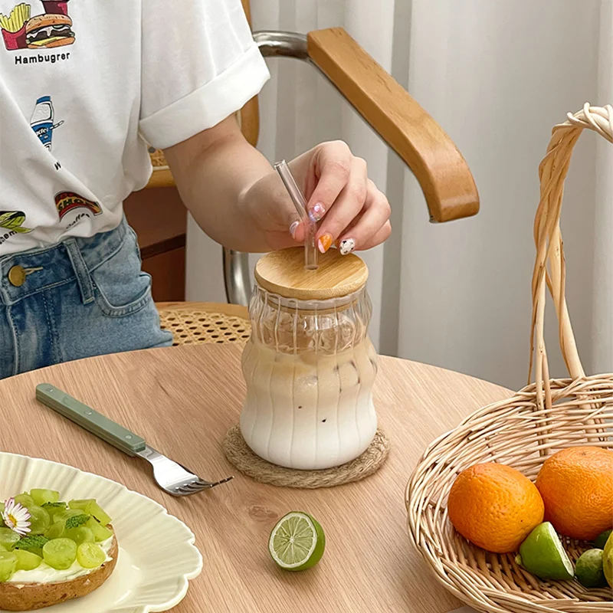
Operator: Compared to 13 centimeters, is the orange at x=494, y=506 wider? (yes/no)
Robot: No.
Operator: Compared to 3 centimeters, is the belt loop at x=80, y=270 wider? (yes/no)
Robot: No.
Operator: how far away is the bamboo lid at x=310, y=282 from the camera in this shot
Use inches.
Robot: About 36.5 inches.
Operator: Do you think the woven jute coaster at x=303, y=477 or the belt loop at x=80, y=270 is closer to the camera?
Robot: Should be the woven jute coaster.
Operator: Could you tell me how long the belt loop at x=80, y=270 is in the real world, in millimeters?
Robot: I'd put the belt loop at x=80, y=270 at 55 millimeters.
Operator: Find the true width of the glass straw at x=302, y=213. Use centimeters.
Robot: Approximately 0.6 centimeters.
